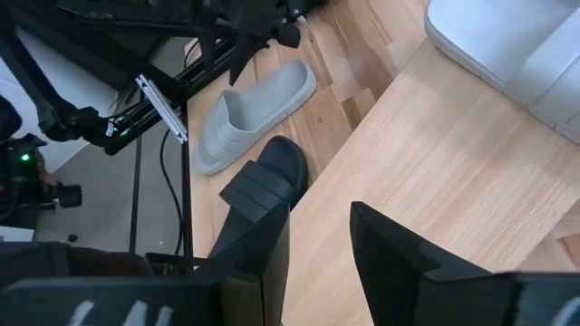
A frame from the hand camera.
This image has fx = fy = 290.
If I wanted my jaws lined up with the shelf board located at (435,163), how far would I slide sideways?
For the shelf board located at (435,163): 4.9 in right.
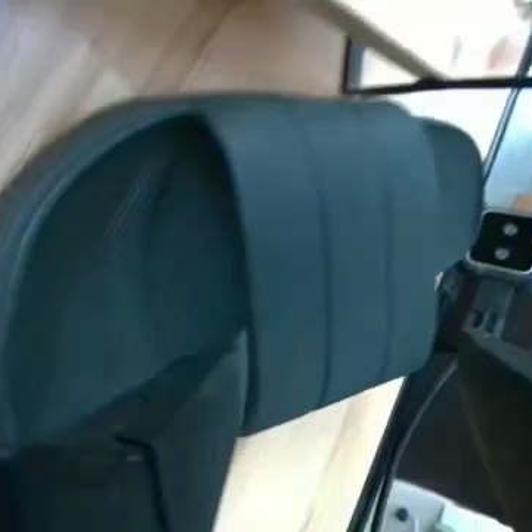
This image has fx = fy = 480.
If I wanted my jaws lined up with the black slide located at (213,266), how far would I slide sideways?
For the black slide located at (213,266): 1.5 in left.
